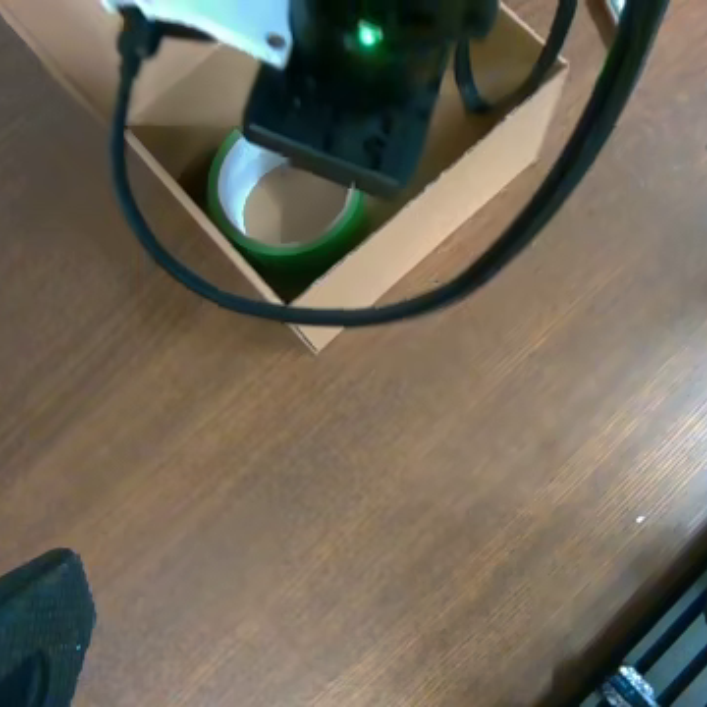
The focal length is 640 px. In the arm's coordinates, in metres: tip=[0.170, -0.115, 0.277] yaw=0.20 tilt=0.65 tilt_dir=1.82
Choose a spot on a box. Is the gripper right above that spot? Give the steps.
Box: at (195, 81)
Where the gripper would land: (423, 507)
Gap right in the image ≈ -0.119 m
Gap up in the image ≈ 0.220 m
Image right, in the arm's axes = (cos(yaw), sin(yaw)) = (cos(0.20), sin(0.20)) = (0.980, 0.199)
Image up, in the arm's axes = (-sin(yaw), cos(yaw)) = (-0.199, 0.980)
Move = gap right × image right + gap up × image up = -0.119 × (0.980, 0.199) + 0.220 × (-0.199, 0.980) = (-0.160, 0.192) m
Target = tip + move = (0.170, -0.115) + (-0.160, 0.192) = (0.010, 0.077) m
Distance to move = √((-0.160)² + 0.192²) = 0.250 m
Lined up (within 0.02 m)? 0.250 ≥ 0.02, so no
